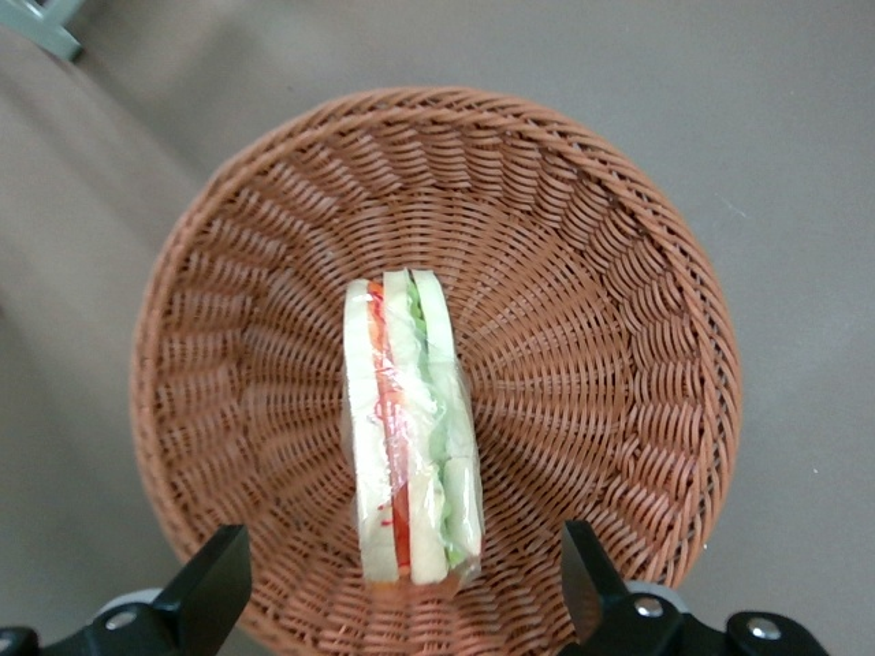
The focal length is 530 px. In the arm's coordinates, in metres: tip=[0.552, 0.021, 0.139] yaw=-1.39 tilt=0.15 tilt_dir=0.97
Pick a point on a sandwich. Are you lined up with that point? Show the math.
Sandwich: at (408, 438)
Spot straight below the gripper: (418, 470)
Gap right in the image ≈ -0.005 m
Gap up in the image ≈ 0.009 m
Image right, in the arm's axes = (cos(yaw), sin(yaw)) = (cos(-1.39), sin(-1.39)) = (0.180, -0.984)
Image up, in the arm's axes = (-sin(yaw), cos(yaw)) = (0.984, 0.180)
Move = gap right · image right + gap up · image up = -0.005 · (0.180, -0.984) + 0.009 · (0.984, 0.180) = (0.008, 0.007) m
Goal = tip + move = (0.552, 0.021) + (0.008, 0.007) = (0.560, 0.028) m
Length of the move = √(0.008² + 0.007²) = 0.011 m
Lined up (within 0.02 m)? 0.011 < 0.02, so yes
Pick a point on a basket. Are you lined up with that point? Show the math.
Basket: at (602, 301)
Spot straight below the gripper: (418, 470)
Gap right in the image ≈ 0.086 m
Gap up in the image ≈ 0.063 m
Image right, in the arm's axes = (cos(yaw), sin(yaw)) = (cos(-1.39), sin(-1.39)) = (0.180, -0.984)
Image up, in the arm's axes = (-sin(yaw), cos(yaw)) = (0.984, 0.180)
Move = gap right · image right + gap up · image up = 0.086 · (0.180, -0.984) + 0.063 · (0.984, 0.180) = (0.077, -0.073) m
Goal = tip + move = (0.552, 0.021) + (0.077, -0.073) = (0.629, -0.052) m
Length of the move = √(0.077² + (-0.073)²) = 0.106 m
Lined up (within 0.02 m)? 0.106 ≥ 0.02, so no
